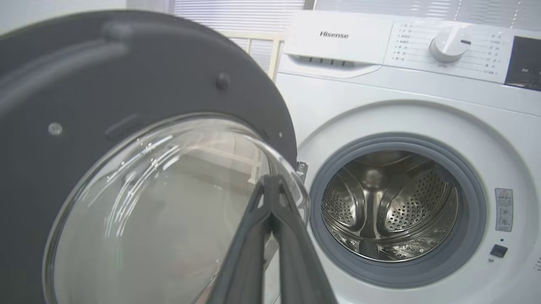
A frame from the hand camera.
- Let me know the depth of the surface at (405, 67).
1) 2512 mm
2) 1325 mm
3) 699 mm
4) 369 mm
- 4
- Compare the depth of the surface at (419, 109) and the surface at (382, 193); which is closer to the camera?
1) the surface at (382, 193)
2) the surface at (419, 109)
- 2
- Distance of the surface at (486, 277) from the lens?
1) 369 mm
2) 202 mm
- 1
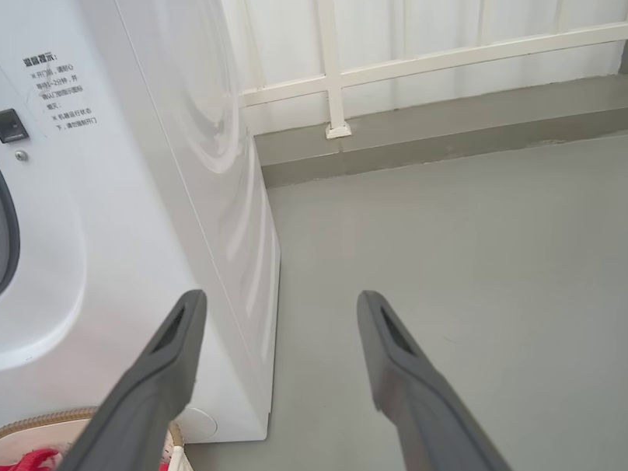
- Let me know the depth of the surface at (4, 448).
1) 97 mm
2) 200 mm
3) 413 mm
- 3
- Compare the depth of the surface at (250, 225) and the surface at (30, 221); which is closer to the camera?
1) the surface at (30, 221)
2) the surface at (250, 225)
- 1
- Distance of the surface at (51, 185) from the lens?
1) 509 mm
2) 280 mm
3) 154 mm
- 2
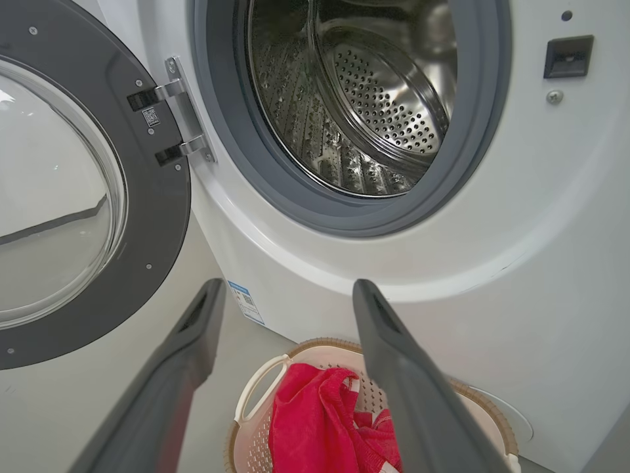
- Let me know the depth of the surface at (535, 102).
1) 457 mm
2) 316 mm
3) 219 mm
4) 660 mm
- 3
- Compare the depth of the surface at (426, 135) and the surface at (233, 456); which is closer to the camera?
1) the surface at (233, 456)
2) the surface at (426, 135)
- 1
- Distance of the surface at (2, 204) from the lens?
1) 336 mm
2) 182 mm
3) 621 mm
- 1
